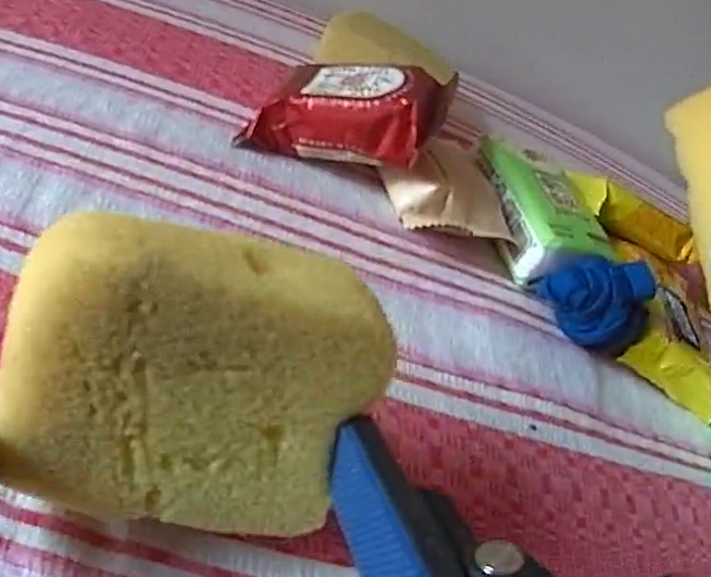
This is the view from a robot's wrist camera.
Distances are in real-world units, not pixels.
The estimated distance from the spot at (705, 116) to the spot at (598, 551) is 129mm.
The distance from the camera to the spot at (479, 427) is 192mm.
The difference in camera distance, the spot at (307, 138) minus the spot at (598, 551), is 44mm.
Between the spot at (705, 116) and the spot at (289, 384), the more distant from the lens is the spot at (705, 116).
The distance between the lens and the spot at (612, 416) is 228mm.
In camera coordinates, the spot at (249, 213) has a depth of 205mm.
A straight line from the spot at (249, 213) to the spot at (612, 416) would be 148mm long.
